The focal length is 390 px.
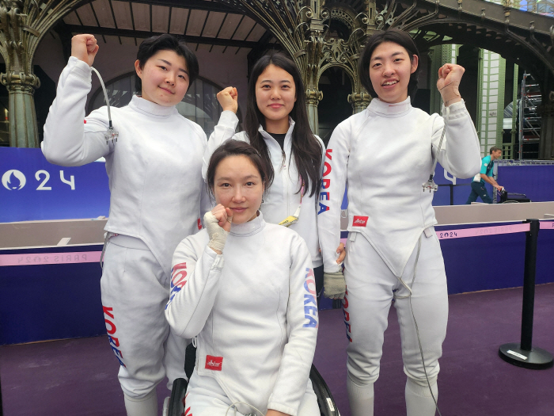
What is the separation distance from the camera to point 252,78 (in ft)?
5.79

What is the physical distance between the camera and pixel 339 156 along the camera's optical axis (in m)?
1.70

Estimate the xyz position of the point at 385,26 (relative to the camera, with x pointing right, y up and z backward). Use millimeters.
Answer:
(2232, 3717, -7949)

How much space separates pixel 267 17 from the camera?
282 inches

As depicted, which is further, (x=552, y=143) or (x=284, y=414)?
(x=552, y=143)

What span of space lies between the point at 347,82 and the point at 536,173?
252 inches

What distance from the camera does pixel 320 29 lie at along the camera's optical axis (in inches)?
285

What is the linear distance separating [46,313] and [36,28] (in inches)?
200

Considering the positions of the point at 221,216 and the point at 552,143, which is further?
the point at 552,143

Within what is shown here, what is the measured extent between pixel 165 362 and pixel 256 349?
1.92ft

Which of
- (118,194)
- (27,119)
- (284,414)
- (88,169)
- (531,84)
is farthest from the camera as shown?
(531,84)

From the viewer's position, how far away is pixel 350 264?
5.40ft

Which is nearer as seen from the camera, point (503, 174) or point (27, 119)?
point (27, 119)

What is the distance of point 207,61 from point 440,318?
1175 centimetres

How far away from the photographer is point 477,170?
61.2 inches

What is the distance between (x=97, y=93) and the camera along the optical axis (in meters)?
10.9

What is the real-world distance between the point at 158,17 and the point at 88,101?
2928mm

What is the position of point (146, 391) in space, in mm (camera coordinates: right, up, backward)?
(-528, -737, -1563)

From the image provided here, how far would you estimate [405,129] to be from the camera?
164 centimetres

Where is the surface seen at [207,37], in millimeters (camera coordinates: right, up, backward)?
(-1905, 4681, -10664)

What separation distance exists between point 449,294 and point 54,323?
3562mm

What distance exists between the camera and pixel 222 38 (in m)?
10.8

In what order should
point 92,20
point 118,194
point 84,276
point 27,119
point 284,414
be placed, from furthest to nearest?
1. point 92,20
2. point 27,119
3. point 84,276
4. point 118,194
5. point 284,414
